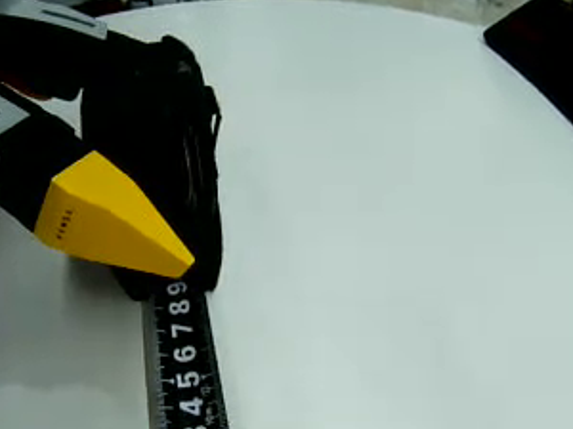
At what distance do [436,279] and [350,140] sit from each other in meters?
0.105

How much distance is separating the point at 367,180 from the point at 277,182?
52mm

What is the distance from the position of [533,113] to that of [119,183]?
0.392 m

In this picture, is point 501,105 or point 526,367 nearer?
point 526,367

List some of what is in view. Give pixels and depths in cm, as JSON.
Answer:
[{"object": "blade", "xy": [182, 380], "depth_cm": 11.3}]

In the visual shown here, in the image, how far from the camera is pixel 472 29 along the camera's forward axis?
0.506m

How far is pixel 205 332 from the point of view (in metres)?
0.136

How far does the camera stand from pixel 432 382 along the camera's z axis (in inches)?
5.87

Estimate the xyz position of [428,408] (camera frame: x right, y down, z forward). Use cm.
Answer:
(6.0, 7.3, 14.1)

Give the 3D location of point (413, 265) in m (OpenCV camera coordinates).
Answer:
(0.062, 0.023, 0.189)

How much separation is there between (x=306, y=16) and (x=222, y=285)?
354 mm

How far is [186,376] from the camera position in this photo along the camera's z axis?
0.114 metres

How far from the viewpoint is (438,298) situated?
0.178 metres

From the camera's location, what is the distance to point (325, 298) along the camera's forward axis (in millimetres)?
170

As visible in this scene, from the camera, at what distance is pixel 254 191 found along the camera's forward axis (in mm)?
209

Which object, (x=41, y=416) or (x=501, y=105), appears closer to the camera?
(x=41, y=416)

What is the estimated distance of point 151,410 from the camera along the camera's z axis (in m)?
0.127

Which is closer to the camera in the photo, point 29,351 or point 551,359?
point 29,351
